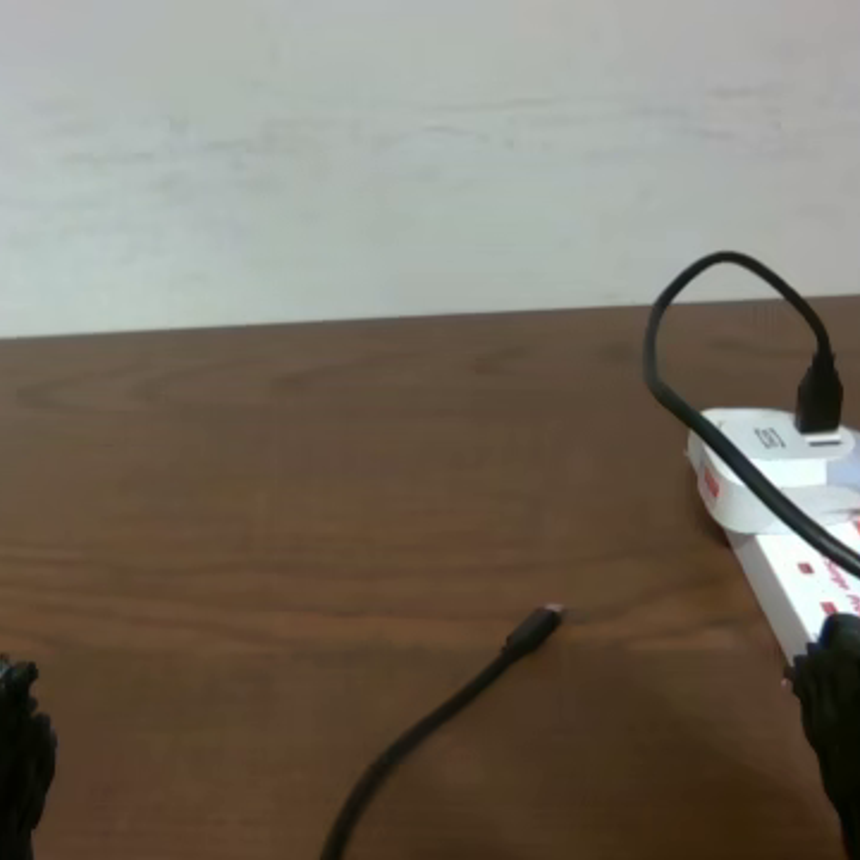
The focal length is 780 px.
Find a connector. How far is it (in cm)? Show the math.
Pixel: (820, 392)
Edges: (819, 352), (819, 431)
Apparent size = 431 - 352 = 79 px
Real size: about 3.3 cm
Depth = focal length * real size / apparent size = 780 * 3.3 / 79 = 32.6 cm
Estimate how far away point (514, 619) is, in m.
0.328
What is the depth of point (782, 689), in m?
0.286
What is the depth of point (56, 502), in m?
0.432
